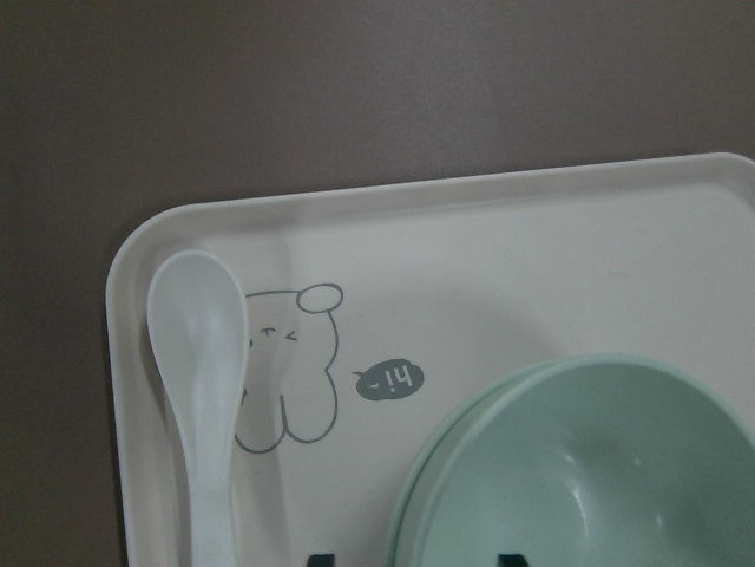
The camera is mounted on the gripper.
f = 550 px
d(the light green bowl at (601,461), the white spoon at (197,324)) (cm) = 16
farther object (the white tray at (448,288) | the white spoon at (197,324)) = white tray
